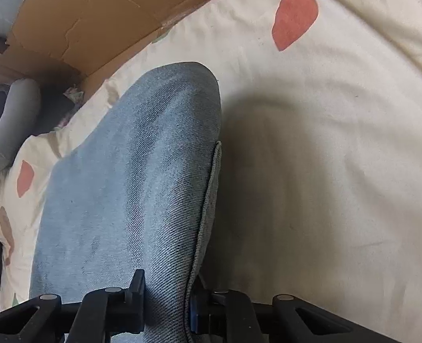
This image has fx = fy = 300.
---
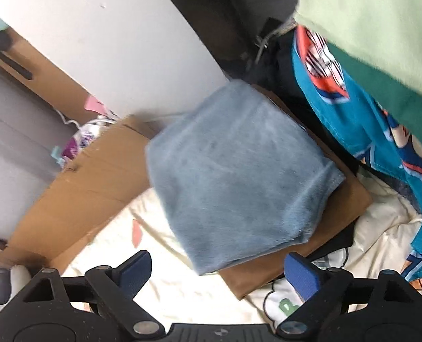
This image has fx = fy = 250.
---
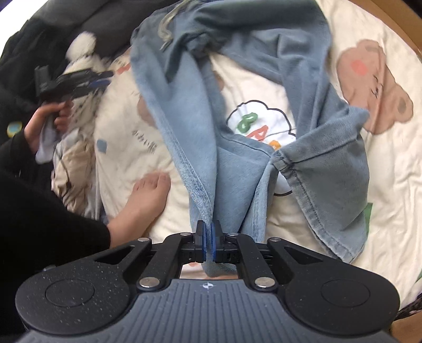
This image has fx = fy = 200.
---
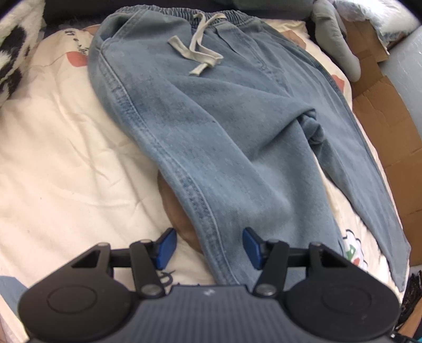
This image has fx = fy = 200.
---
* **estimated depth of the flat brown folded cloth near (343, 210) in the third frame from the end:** 33.8 centimeters
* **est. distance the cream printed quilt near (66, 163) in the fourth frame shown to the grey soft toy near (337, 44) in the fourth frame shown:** 68.3 centimeters
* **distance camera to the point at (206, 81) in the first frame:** 16.0 centimeters
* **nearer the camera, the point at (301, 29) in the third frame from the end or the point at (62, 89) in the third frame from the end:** the point at (301, 29) in the third frame from the end
